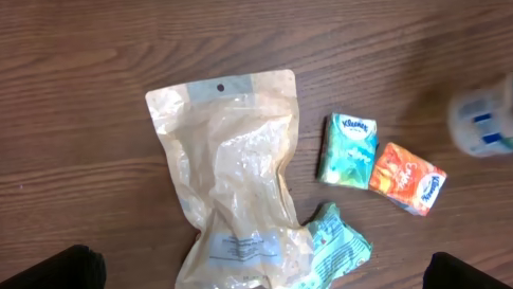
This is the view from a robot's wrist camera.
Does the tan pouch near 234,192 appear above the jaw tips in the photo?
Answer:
yes
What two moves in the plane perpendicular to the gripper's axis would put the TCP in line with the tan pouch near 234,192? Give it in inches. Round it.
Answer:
left 1, down 4
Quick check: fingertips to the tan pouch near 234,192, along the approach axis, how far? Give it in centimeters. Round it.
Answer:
21
